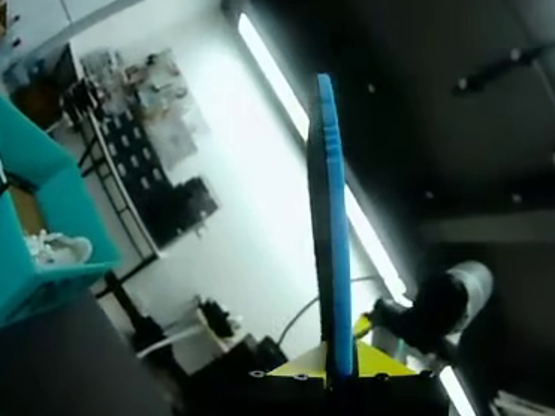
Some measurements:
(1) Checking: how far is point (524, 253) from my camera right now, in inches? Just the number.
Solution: 86.4
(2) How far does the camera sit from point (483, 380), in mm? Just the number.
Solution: 3096
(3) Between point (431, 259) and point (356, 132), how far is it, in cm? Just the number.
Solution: 173.3
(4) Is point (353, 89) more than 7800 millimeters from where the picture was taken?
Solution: nope
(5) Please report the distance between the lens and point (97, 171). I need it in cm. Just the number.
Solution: 285.0
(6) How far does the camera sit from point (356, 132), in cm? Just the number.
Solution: 322.6
